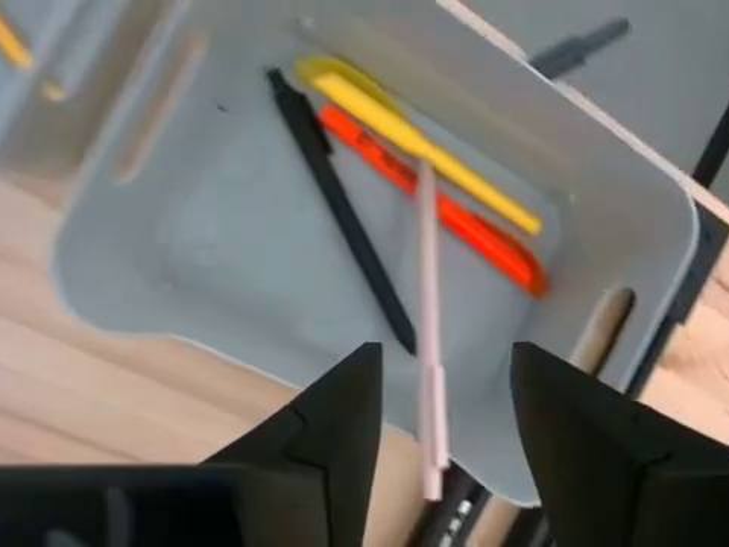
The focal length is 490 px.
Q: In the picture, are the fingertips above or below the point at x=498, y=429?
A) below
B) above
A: B
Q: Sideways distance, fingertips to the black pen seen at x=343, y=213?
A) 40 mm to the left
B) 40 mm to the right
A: A
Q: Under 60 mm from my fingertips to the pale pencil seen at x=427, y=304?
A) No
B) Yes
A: A
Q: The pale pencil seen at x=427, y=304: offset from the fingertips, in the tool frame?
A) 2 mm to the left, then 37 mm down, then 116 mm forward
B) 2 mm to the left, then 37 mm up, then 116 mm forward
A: A
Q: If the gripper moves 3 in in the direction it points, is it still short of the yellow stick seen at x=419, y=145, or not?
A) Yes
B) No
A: A
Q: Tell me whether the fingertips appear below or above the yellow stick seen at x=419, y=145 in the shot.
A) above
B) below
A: B
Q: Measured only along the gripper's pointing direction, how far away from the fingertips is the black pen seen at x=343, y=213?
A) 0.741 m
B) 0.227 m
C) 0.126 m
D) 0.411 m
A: C
